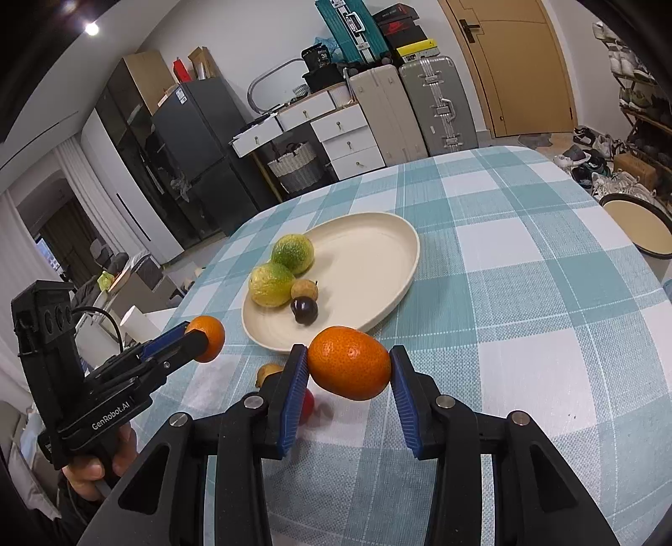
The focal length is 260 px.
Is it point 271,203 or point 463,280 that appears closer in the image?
point 463,280

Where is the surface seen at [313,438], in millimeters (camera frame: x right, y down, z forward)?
(-25, 108, 164)

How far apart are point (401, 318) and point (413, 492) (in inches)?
5.40

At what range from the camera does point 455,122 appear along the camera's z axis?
50.12 inches

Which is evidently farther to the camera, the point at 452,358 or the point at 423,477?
the point at 452,358

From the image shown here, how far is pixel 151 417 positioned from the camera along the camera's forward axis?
23.3 centimetres

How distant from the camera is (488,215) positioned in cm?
26.0

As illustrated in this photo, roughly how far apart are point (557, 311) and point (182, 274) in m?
2.939

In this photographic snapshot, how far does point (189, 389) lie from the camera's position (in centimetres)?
24.5

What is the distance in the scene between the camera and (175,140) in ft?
5.208

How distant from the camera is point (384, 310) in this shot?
0.194 metres

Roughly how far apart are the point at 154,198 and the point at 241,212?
1.312 m

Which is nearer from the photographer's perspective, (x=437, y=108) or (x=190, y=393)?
(x=190, y=393)

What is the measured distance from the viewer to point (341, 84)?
129.5 centimetres

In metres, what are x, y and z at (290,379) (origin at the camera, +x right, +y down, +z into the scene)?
(-0.021, 0.034, 0.091)

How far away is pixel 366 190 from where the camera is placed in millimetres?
450

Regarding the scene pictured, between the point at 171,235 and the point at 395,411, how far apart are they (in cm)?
329.6
